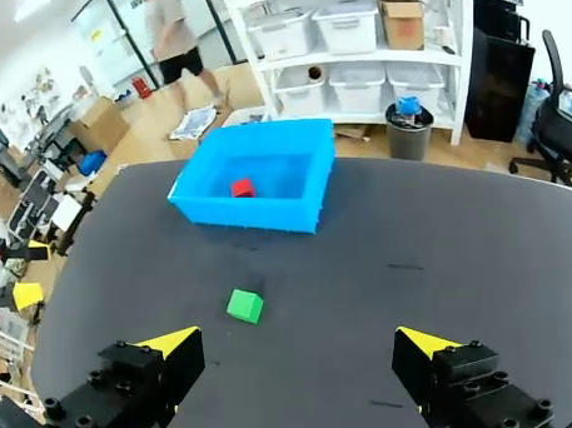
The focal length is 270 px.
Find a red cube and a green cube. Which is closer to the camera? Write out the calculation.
Red cube: pixel (242, 188), depth: about 38.5 cm
Green cube: pixel (244, 307), depth: about 28.8 cm
Comparison: 28.8 < 38.5
Answer: green cube
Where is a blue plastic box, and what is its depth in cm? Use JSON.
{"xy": [287, 157], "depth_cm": 43.9}
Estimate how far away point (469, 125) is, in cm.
131.5
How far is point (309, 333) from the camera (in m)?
0.28
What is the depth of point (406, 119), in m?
1.18
